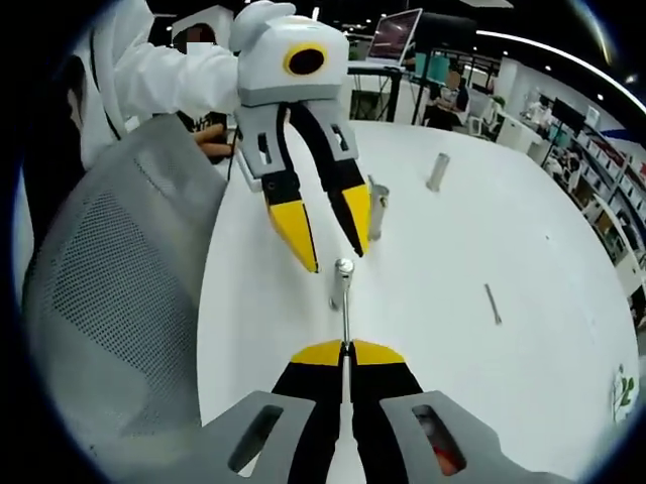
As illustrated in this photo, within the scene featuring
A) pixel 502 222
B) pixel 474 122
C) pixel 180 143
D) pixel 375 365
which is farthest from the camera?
pixel 474 122

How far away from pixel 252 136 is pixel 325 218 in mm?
153

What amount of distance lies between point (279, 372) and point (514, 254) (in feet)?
1.13

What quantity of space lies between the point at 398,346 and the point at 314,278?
103 millimetres

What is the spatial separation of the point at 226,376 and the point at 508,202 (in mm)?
536

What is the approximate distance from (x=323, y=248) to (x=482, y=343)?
203mm

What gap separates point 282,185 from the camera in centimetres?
12.7

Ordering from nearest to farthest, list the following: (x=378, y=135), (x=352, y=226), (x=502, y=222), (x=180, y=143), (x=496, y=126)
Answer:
1. (x=352, y=226)
2. (x=180, y=143)
3. (x=502, y=222)
4. (x=378, y=135)
5. (x=496, y=126)

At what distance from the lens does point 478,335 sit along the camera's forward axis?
17.1 centimetres

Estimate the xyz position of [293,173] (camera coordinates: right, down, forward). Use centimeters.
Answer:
(-2.8, -4.7, 13.1)

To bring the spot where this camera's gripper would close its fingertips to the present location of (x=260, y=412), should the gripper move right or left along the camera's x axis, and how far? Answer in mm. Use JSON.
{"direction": "left", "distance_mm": 26}

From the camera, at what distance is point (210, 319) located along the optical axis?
172 mm

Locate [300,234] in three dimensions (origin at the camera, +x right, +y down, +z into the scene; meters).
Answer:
(-0.022, -0.008, 0.129)

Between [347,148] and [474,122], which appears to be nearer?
[347,148]

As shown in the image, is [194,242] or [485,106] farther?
[485,106]

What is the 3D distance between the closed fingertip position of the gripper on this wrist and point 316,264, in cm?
5.4

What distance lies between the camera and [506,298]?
0.648ft

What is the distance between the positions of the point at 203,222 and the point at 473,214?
1.353ft

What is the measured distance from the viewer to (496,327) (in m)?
0.18

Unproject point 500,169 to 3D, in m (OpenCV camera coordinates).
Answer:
(0.459, -0.215, 0.442)

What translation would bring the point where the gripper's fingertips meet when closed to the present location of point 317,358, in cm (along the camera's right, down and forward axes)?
(-1.2, -1.2, -3.9)

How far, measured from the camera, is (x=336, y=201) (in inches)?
5.79

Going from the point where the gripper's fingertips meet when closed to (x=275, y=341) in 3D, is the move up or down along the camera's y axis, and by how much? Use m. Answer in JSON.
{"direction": "down", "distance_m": 0.020}

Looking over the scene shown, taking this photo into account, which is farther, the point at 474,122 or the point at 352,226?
the point at 474,122

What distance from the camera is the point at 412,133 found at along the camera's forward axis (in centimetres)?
50.0

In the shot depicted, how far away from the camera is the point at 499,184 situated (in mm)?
383

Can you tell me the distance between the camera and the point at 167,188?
0.671 feet
